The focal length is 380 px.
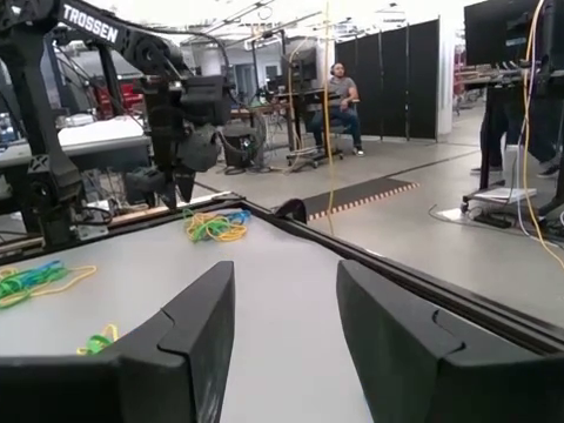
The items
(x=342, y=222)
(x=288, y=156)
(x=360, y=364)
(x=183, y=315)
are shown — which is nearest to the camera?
(x=183, y=315)

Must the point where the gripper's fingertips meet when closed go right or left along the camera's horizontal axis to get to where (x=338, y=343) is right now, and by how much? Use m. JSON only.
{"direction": "right", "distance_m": 0.052}

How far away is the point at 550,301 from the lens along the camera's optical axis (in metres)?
1.77

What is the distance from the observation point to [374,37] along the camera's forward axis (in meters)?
4.91

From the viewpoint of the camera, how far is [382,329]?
7.9 centimetres

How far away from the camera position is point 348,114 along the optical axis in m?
4.46

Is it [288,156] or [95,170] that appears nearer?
[95,170]

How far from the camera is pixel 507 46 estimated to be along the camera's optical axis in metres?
2.34

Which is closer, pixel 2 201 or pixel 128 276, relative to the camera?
pixel 128 276

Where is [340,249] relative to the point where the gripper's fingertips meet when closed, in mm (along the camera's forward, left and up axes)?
(441, -79, -35)

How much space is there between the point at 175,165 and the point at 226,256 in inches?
6.54

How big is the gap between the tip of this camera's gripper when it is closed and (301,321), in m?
0.31

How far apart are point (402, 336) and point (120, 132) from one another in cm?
118.9

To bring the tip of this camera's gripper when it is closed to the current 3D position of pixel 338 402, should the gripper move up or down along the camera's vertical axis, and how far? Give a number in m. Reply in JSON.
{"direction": "down", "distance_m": 0.128}

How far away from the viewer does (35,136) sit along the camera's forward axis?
609mm

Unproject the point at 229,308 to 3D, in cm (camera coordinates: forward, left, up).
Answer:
(8.8, 1.2, -2.3)

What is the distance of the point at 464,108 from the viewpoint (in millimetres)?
5681

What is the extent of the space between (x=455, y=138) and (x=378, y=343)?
18.531 ft

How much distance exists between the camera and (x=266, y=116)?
5167 mm

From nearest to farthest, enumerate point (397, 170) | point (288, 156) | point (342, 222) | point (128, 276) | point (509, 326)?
point (509, 326) < point (128, 276) < point (342, 222) < point (397, 170) < point (288, 156)

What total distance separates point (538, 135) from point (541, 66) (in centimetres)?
86.0

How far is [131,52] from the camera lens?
0.54 meters

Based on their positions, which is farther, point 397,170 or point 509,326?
point 397,170

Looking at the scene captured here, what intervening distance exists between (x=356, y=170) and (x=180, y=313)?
413.7cm

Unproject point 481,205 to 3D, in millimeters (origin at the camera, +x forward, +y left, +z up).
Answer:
(2833, -1409, 45)

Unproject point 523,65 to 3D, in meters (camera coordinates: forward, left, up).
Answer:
(2.281, -1.365, 0.831)

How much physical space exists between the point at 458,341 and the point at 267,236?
0.59 metres
